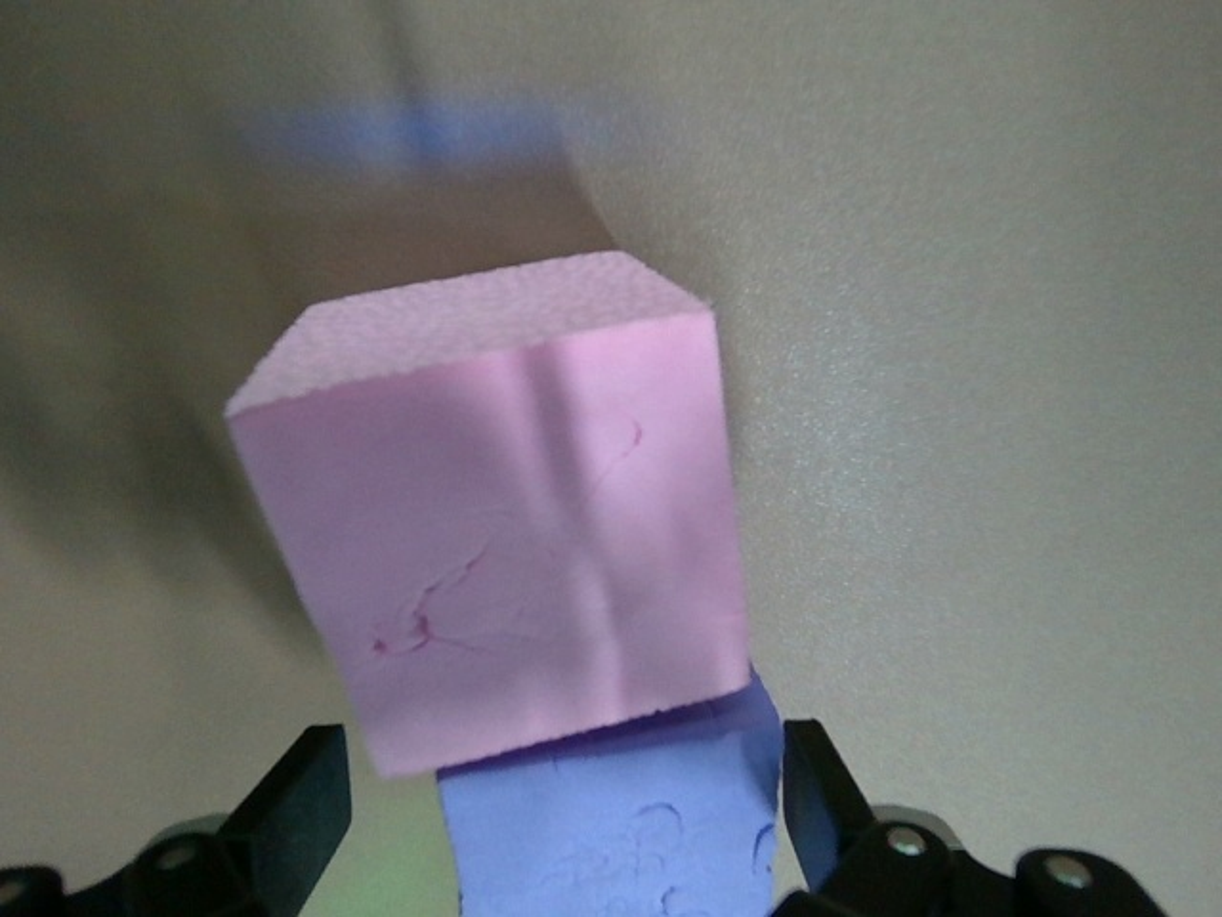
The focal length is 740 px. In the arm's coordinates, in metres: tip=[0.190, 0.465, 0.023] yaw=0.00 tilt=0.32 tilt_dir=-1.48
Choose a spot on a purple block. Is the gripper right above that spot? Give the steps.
Purple block: pixel (621, 833)
Spot straight below the gripper: (566, 730)
Error right in the picture: about 0.011 m
Error up in the picture: about 0.009 m, ignoring height (the point only appears below the landing spot because of the viewpoint)
Picture right, in the arm's axes = (cos(yaw), sin(yaw)) = (cos(0.00), sin(0.00)) = (1.000, 0.000)
Picture up, in the arm's axes = (-sin(yaw), cos(yaw)) = (0.000, 1.000)
Move = error right * picture right + error up * picture up = 0.011 * (1.000, 0.000) + 0.009 * (0.000, 1.000) = (0.011, 0.009) m
Goal = tip + move = (0.190, 0.465) + (0.011, 0.009) = (0.201, 0.474) m
Distance to move = sqrt(0.011^2 + 0.009^2) = 0.014 m
Lined up (within 0.02 m)? 0.014 < 0.02, so yes
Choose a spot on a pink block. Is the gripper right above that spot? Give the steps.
Pink block: pixel (501, 535)
Spot straight below the gripper: (566, 730)
Error right in the picture: about -0.005 m
Error up in the picture: about 0.072 m
Picture right, in the arm's axes = (cos(yaw), sin(yaw)) = (cos(0.00), sin(0.00)) = (1.000, 0.000)
Picture up, in the arm's axes = (-sin(yaw), cos(yaw)) = (0.000, 1.000)
Move = error right * picture right + error up * picture up = -0.005 * (1.000, 0.000) + 0.072 * (0.000, 1.000) = (-0.005, 0.072) m
Goal = tip + move = (0.190, 0.465) + (-0.005, 0.072) = (0.185, 0.537) m
Distance to move = sqrt((-0.005)^2 + 0.072^2) = 0.072 m
Lined up (within 0.02 m)? 0.072 >= 0.02, so no
